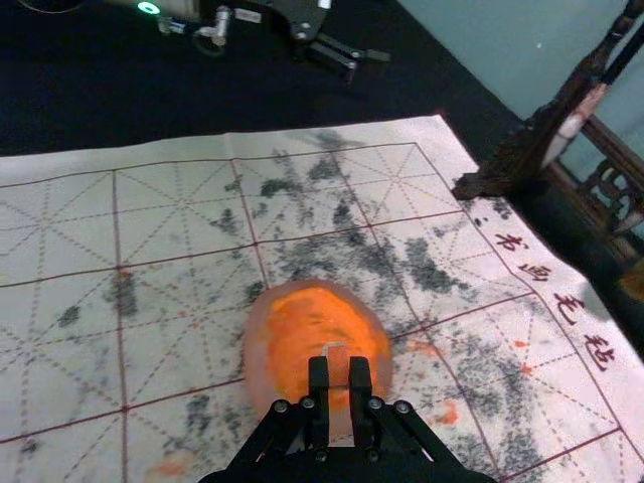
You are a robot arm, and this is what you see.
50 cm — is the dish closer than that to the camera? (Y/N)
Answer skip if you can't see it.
Y

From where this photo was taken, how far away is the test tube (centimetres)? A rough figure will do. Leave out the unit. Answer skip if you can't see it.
skip

